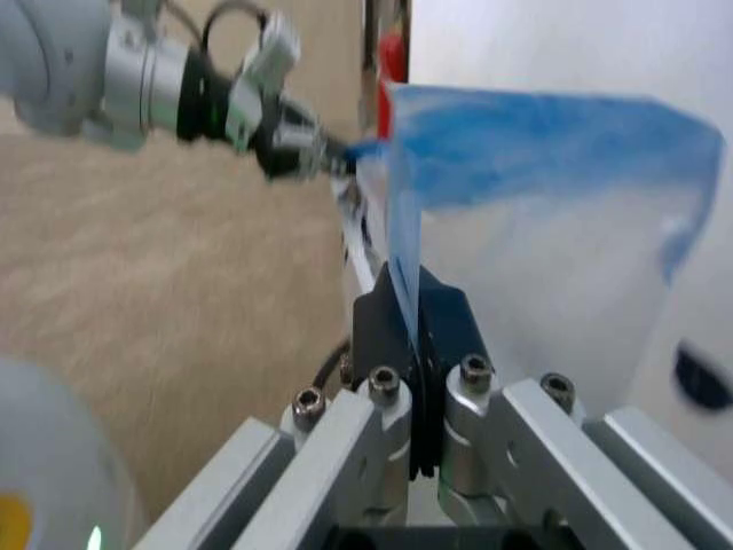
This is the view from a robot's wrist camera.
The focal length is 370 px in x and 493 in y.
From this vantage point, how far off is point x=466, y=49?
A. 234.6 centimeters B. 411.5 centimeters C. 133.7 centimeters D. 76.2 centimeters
D
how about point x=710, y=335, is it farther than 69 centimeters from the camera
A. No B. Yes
A
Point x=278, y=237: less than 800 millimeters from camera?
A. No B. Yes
A
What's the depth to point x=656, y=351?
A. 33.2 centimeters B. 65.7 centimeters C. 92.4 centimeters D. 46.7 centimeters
D
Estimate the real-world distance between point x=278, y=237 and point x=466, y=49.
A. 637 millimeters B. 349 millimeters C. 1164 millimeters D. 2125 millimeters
A
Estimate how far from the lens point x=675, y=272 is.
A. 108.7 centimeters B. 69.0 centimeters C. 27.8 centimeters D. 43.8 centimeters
D
